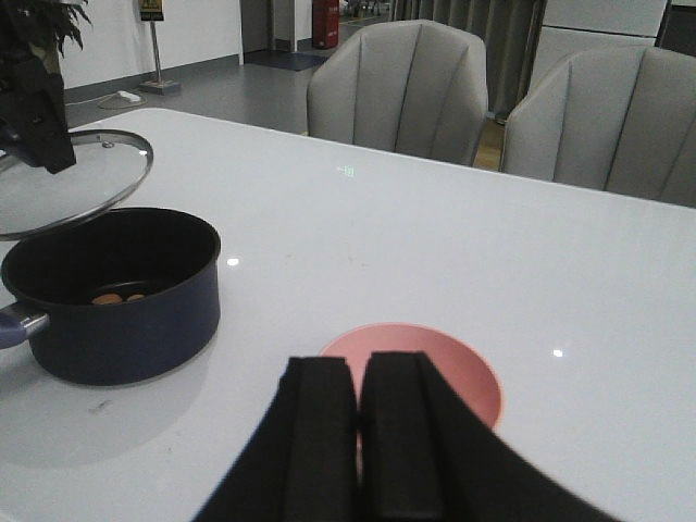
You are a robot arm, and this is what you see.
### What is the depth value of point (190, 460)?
0.383 m.

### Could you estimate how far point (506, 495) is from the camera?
0.070 m.

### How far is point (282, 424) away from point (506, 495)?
0.036 m.

